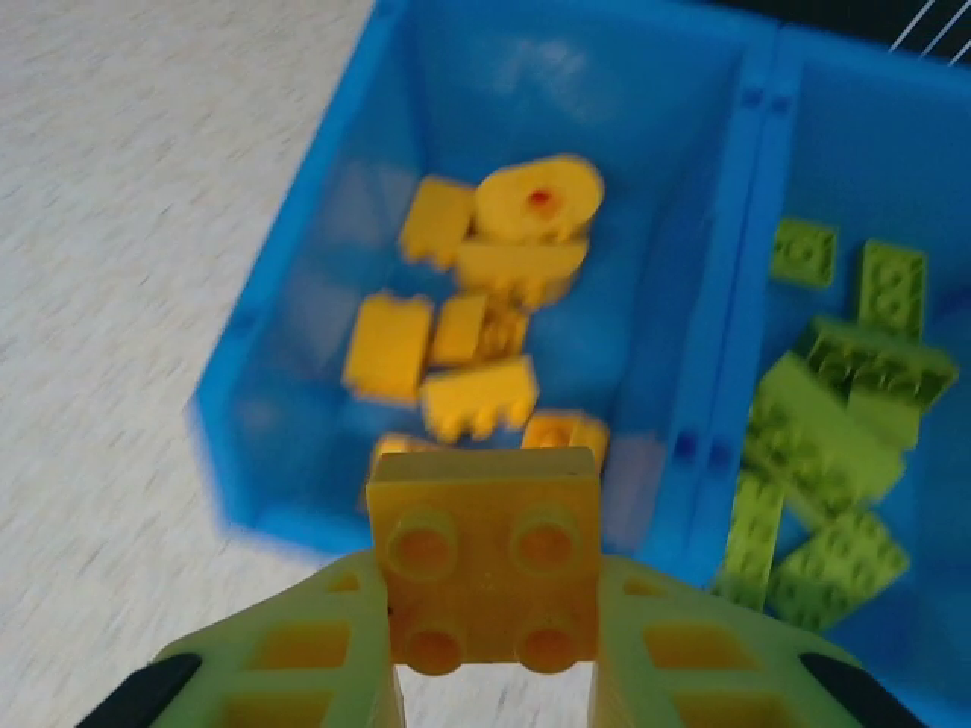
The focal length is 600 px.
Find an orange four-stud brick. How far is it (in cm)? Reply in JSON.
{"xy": [486, 558], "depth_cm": 8.4}
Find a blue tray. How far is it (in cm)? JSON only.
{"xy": [716, 455], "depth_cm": 17.6}
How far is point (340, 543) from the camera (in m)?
0.220
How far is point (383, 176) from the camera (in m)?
0.259
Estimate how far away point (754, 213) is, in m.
0.201
